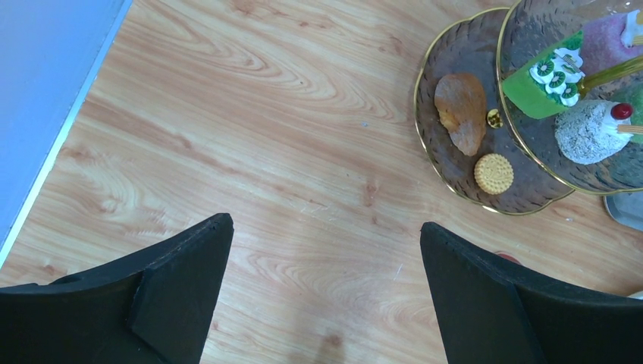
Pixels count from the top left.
Suppose the image is rotated so its left edge becomes the top edge. Would the brown pastry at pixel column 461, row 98 be above or below the red cherry at pixel column 622, row 110?

above

Sweeping your eyes across the image from left to right, which do you reach first, the red cherry at pixel column 622, row 110 or the brown pastry?

the brown pastry

Does the brown pastry fall short of being as close to the camera as the green cake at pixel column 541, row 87?

yes

